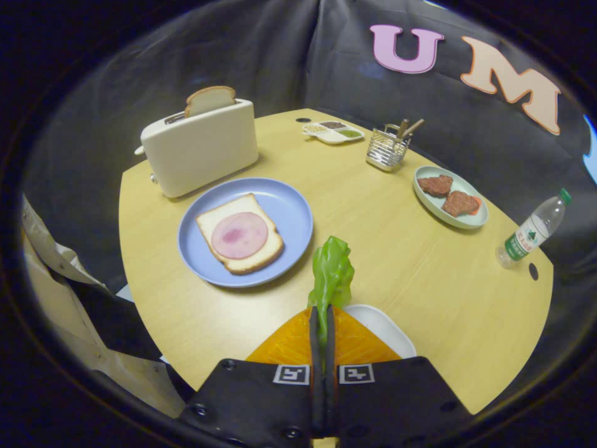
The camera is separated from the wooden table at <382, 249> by thirty centimetres.
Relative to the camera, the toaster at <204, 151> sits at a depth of thirty-two centimetres.
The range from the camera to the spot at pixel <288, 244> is twenty-eight centimetres.
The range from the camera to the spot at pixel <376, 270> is twenty-seven centimetres.
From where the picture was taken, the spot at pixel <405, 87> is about forty-nine centimetres away.
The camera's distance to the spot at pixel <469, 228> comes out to thirty centimetres.
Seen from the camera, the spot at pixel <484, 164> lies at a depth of forty-two centimetres.
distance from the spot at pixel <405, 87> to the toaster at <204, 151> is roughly sixty-nine centimetres
